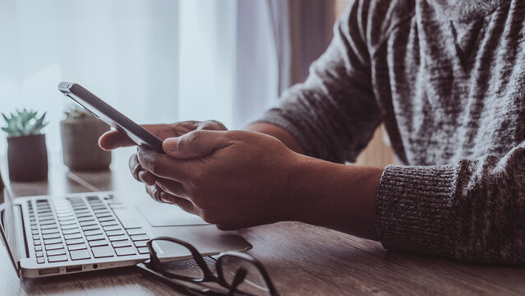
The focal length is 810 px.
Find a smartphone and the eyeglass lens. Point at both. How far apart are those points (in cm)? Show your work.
Smartphone: pixel (110, 116), depth ≈ 82.8 cm
Eyeglass lens: pixel (177, 264), depth ≈ 80.9 cm
Offset across the image ≈ 16.4 cm
Depth offset = 82.8 - 80.9 = 1.9 cm
Total distance = sqrt(offset across the image^2 + depth offset^2) = sqrt(16.4^2 + 1.9^2) = 16.5 cm
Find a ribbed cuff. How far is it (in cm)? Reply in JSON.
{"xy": [416, 208], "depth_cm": 82.9}
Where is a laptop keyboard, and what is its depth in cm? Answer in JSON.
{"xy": [82, 230], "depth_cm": 89.8}
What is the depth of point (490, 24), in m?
1.053
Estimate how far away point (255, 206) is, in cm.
85.6
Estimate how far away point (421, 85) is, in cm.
118.1
